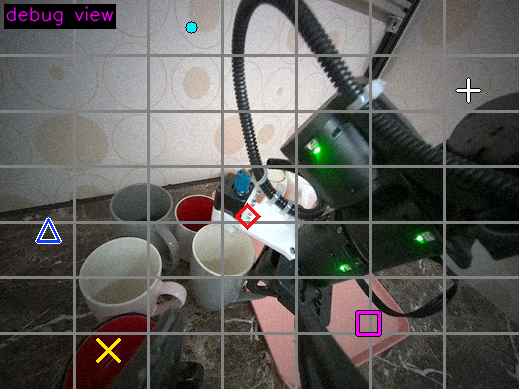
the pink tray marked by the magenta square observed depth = 15.5 inches
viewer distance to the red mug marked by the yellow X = 8.5 inches
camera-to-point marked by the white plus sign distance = 22.0 inches
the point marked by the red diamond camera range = 8.3 inches
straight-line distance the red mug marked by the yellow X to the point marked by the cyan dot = 17.8 inches
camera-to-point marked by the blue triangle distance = 13.0 inches
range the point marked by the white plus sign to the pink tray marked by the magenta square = 21.8 inches
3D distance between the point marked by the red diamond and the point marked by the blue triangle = 14.3 inches
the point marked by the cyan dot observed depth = 14.4 inches
